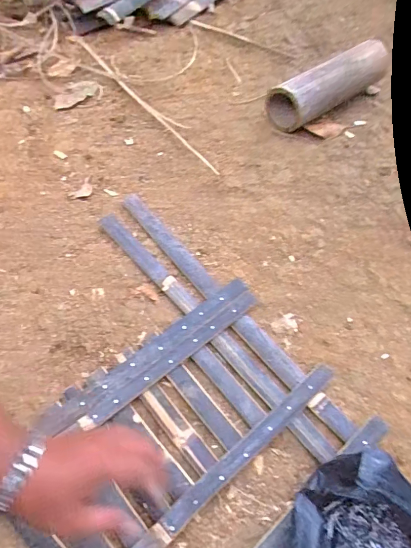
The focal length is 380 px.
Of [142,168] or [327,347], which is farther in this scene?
[142,168]

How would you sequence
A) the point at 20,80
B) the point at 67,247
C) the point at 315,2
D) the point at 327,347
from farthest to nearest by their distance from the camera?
the point at 315,2
the point at 20,80
the point at 67,247
the point at 327,347

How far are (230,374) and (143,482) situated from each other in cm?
23.3

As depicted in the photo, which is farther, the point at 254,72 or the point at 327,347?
the point at 254,72

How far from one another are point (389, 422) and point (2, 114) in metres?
0.930

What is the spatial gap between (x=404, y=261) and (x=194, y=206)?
0.389m

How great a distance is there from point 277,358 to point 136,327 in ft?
0.715

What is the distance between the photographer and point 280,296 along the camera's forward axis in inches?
24.52

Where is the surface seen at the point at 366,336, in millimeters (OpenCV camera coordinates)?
(254, 98, 595)

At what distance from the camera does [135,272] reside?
2.062ft

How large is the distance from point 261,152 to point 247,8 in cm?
53.0

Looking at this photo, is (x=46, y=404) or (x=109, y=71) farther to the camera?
(x=109, y=71)

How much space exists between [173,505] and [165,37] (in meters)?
1.002

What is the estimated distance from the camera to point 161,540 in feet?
1.411

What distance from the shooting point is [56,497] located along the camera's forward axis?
0.318 m

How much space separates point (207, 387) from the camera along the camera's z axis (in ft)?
1.790

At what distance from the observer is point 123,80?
878 millimetres

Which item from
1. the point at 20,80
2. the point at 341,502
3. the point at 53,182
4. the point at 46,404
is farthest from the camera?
the point at 20,80

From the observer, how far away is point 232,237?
67.7cm

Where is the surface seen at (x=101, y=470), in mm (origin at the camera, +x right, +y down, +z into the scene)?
(-92, 173, 334)

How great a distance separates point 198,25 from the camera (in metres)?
0.989

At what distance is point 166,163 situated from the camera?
75.8 centimetres

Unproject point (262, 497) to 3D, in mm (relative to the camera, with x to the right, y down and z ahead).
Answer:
(73, 282, 479)
